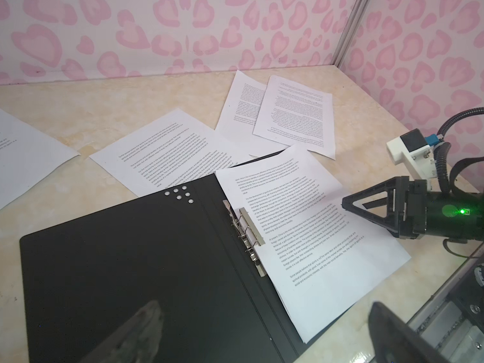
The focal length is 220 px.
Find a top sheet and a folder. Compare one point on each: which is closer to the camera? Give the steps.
Top sheet: at (295, 116), depth ≈ 59.2 cm
Folder: at (168, 289), depth ≈ 29.2 cm
Comparison: 29.2 < 59.2
Closer: folder
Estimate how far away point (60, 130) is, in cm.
40.4
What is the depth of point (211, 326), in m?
0.278
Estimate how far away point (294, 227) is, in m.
0.389
